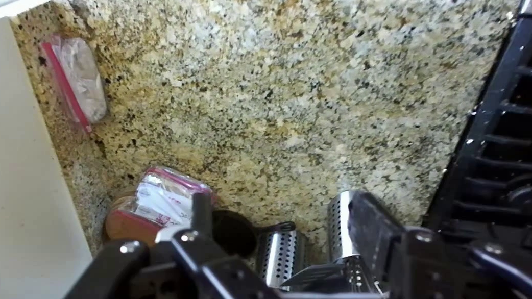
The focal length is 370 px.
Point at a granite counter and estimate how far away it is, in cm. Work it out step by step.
Location: (269, 111)
Edges: (49, 130), (461, 130)
Size in pixels = 461 − 49 = 412 px
Physical size ≈ 75.9 cm
Distance from the camera = focal length × physical size / size in pixels = 370 × 75.9 / 412 = 68.2 cm
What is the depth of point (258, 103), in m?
0.71
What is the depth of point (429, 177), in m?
0.72
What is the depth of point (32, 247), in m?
0.75
